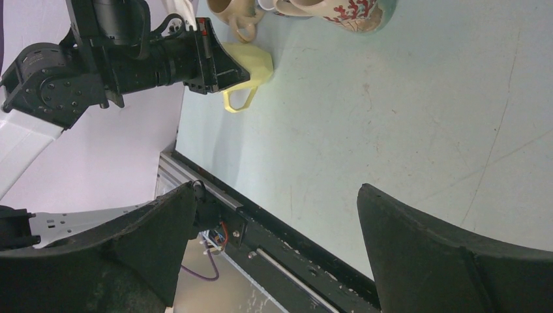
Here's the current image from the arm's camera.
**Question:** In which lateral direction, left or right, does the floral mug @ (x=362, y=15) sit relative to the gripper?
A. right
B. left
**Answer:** A.

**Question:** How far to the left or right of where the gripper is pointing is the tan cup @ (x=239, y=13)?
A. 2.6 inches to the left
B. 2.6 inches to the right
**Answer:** A.

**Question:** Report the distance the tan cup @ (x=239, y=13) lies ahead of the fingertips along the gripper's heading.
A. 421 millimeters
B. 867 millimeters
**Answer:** A.

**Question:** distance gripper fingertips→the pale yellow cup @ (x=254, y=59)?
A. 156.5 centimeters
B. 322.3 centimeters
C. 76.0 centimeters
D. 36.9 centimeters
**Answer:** D.

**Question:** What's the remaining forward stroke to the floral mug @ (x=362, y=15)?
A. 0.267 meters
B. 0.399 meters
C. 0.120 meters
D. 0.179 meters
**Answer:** A.

